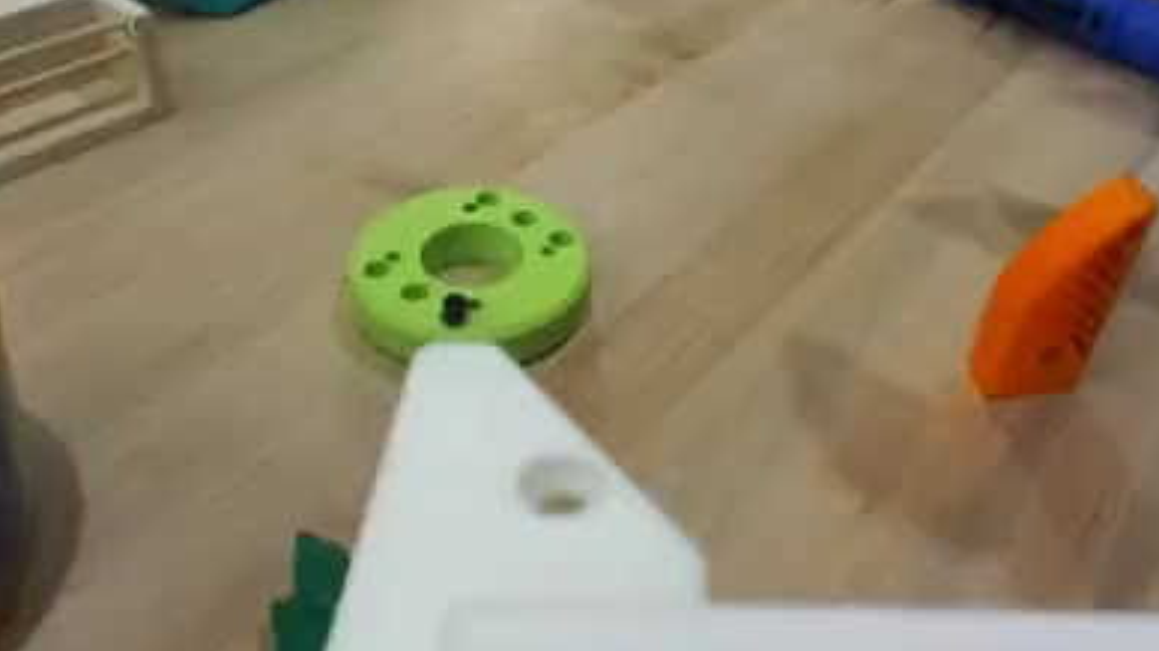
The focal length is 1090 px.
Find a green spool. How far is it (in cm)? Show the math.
Pixel: (467, 264)
Opposite edges: (347, 276), (586, 276)
Span in the image = 586 - 347 = 239 px
Real span ≈ 8.5 cm
Distance = focal length · real span / span in the image = 1090 · 8.5 / 239 = 38.8 cm
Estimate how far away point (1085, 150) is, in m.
0.547
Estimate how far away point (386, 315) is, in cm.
37.6
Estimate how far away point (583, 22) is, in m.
0.600
